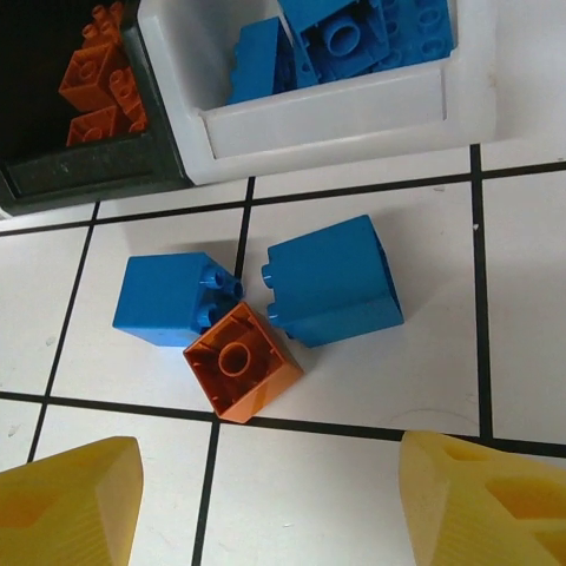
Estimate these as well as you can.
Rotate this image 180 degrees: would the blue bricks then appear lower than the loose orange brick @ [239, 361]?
Yes

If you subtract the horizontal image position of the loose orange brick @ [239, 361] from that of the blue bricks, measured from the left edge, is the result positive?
Yes

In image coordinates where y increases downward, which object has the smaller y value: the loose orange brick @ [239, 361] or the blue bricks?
The blue bricks

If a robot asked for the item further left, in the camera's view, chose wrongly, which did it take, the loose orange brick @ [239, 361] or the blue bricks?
The blue bricks

